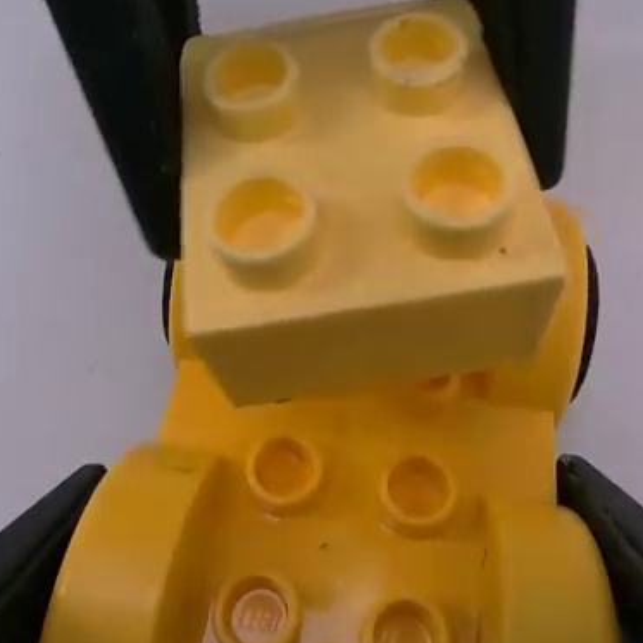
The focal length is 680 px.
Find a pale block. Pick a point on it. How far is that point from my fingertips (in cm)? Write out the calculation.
Where the fingertips would meet: pixel (325, 500), depth ≈ 9.5 cm
Pale block: pixel (371, 219), depth ≈ 5.9 cm
Forward = object depth - fingertip depth = 5.9 - 9.5 = -3.6 cm
Right of the fingertips ≈ 0.4 cm
Down from the fingertips ≈ -3.8 cm
Straight-line distance = √(forward² + right² + down²) = √((-3.6)² + 0.4² + (-3.8)²) = 5.2 cm
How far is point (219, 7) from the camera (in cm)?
17.6
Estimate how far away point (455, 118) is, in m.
0.06
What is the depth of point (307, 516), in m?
0.08
